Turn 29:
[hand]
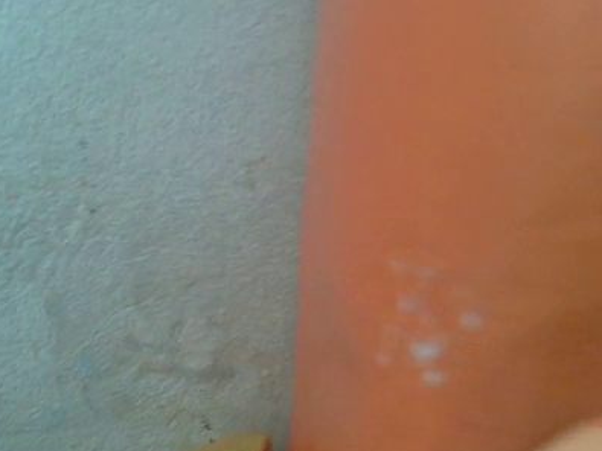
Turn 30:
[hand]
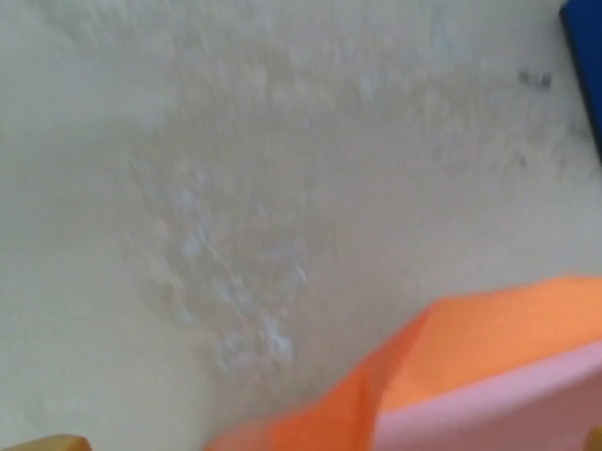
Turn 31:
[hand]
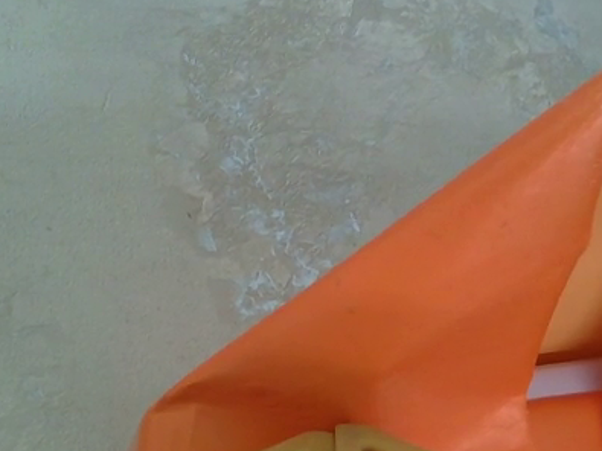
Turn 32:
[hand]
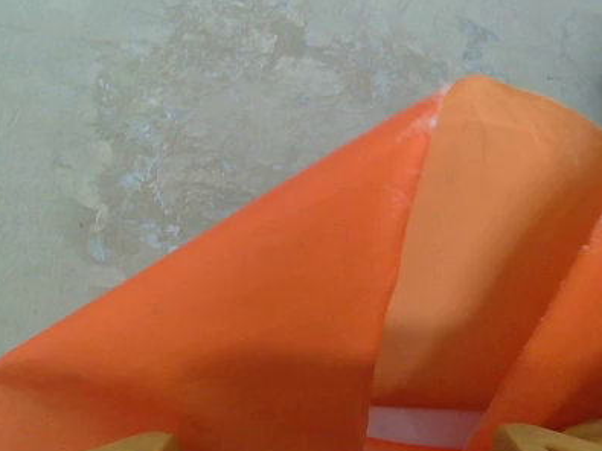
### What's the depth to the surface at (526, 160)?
9.2 cm.

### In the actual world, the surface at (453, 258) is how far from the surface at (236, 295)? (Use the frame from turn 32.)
Just about 3.5 cm.

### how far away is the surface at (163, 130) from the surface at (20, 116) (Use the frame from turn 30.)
About 7.9 cm.

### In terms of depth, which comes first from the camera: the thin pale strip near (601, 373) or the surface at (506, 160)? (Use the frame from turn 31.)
The surface at (506, 160).

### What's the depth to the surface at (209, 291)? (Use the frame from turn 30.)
Around 33.0 cm.

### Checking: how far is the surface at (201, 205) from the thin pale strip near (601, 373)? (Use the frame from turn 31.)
It's about 19.2 cm.

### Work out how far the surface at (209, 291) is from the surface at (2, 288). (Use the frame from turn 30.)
Around 10.4 cm.

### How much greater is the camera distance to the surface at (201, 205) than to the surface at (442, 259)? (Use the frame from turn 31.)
Around 18.4 cm deeper.

